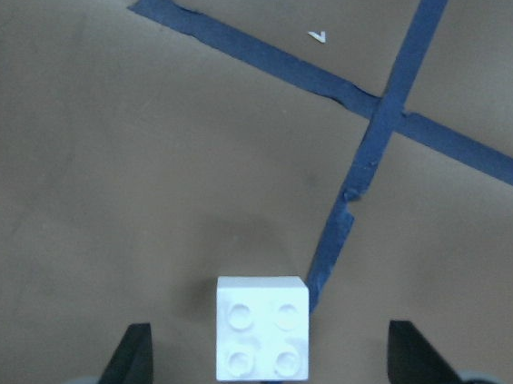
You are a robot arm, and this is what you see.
Report the depth value at the block. In centimetres, please. A rough figure will do. Answer in a sentence. Answer: That's 14 centimetres.
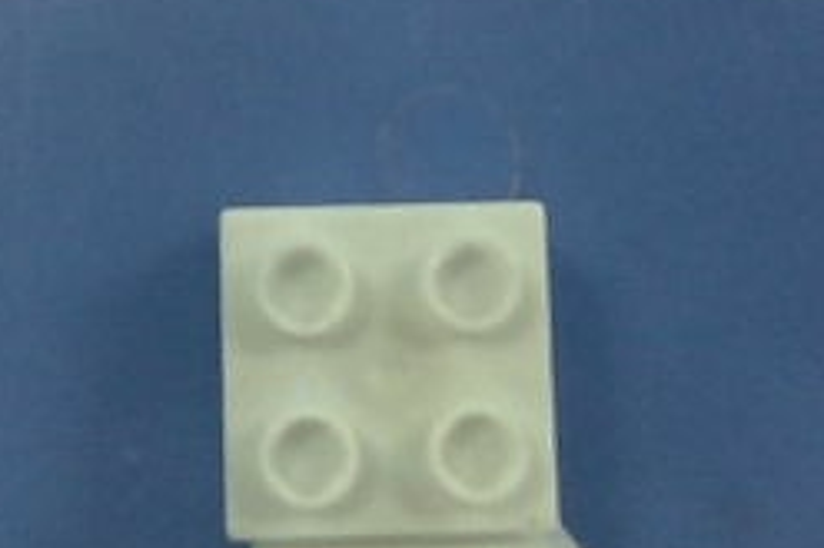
Report the depth value at the block at (387, 370). In centimetres, please. A rough figure will do. Answer in a sentence. Answer: That's 15 centimetres.
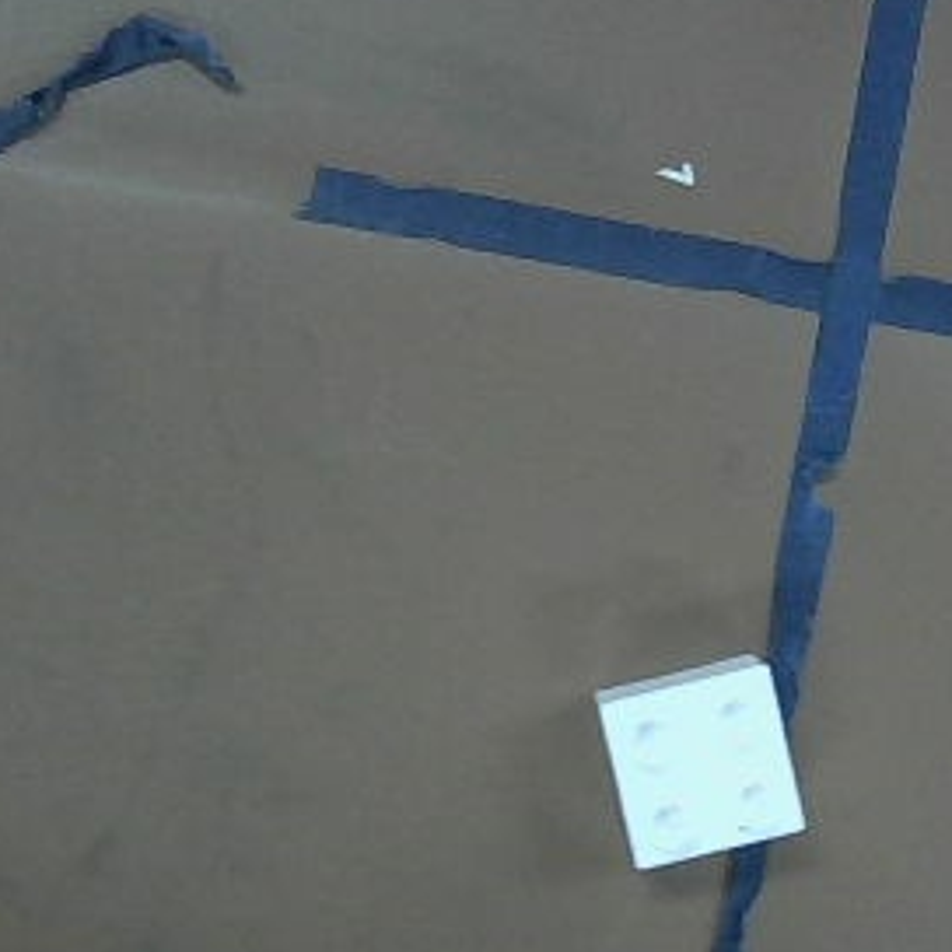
Report the depth value at the block. In centimetres, please. A rough figure will do. Answer in a sentence. Answer: That's 29 centimetres.
